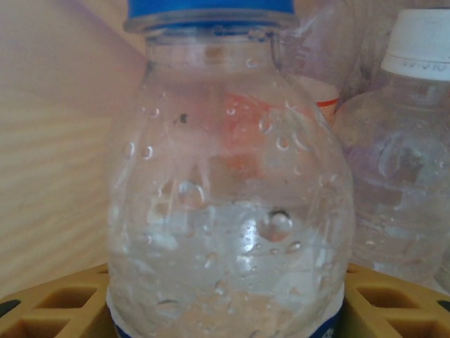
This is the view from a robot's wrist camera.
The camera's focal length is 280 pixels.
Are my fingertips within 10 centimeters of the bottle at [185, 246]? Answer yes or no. Yes.
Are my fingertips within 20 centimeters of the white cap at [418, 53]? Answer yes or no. Yes.
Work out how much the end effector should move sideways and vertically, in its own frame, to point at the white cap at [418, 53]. Right 6.4 centimeters, up 6.6 centimeters.
